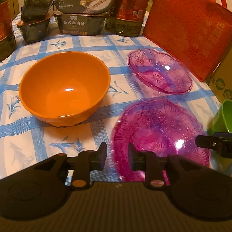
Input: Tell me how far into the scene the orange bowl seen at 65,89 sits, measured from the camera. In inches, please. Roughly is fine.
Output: The orange bowl seen at 65,89 sits about 10 in away.
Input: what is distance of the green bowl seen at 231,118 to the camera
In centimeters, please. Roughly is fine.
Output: About 26 cm.
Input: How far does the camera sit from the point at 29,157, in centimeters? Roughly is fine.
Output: Roughly 18 cm.
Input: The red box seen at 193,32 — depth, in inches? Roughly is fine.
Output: 12 in, roughly.
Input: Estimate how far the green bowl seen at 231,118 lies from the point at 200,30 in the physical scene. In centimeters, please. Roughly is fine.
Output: About 28 cm apart.
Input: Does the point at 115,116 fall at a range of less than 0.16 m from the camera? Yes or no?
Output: no
